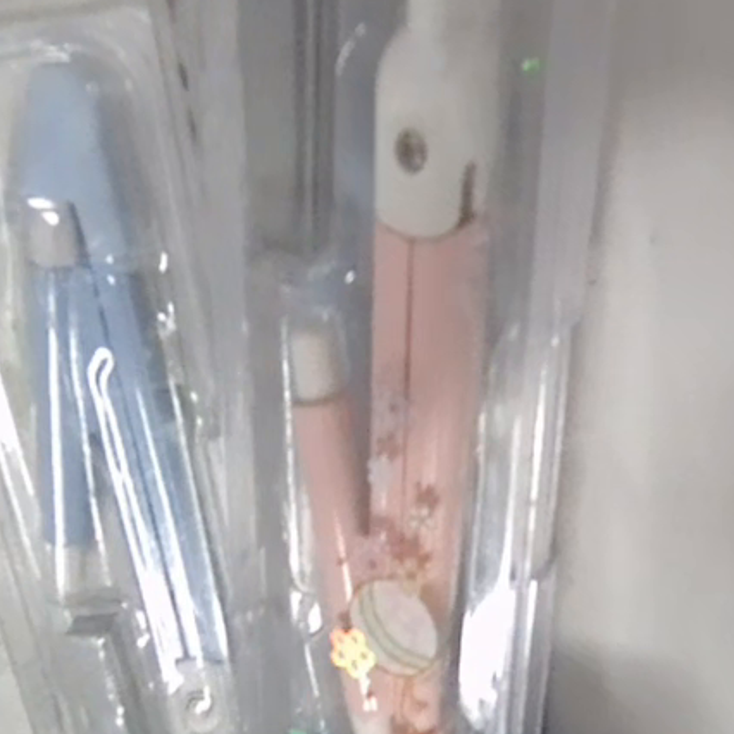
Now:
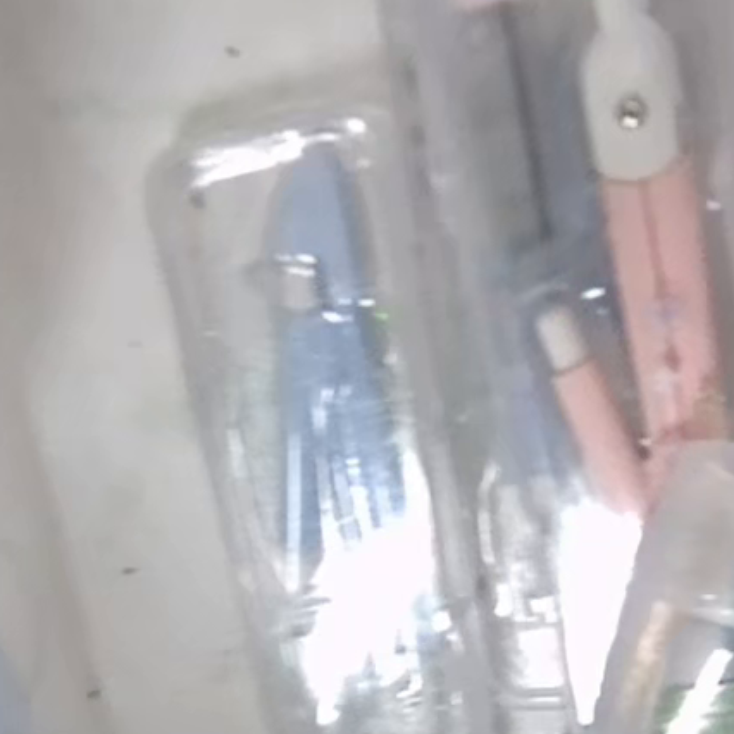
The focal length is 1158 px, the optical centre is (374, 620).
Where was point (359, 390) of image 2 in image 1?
[126, 367]
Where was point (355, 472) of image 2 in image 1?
[126, 460]
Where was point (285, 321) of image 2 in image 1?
[36, 276]
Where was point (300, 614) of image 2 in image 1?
[72, 608]
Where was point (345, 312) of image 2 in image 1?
[107, 273]
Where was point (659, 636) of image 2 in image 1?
moved
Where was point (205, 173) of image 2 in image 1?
out of view
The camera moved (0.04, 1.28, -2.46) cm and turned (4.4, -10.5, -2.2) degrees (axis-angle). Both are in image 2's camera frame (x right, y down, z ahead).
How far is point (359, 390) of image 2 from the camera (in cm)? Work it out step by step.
Match in image 1: (126, 367)
Lens distortion: small, but non-square pixels can throw off triangulation
Depth by eye ≈ 20.7 cm
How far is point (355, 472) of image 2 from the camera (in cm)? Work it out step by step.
Match in image 1: (126, 460)
Lens distortion: small, but non-square pixels can throw off triangulation
Depth by eye ≈ 21.3 cm
